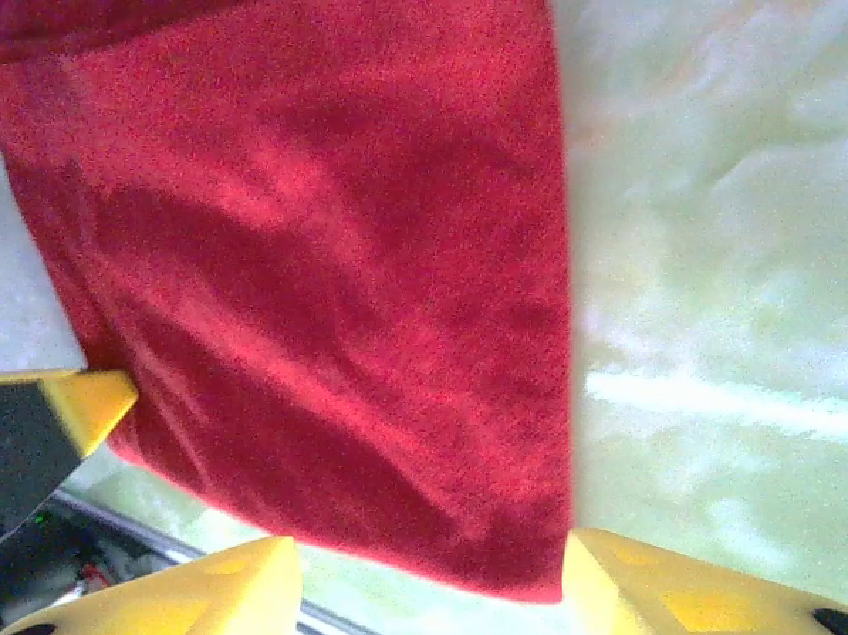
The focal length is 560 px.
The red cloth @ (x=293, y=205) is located 0.12 m from the end effector's fingertips.
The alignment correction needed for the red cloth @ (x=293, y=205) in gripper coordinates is 0.04 m to the left and 0.04 m up.
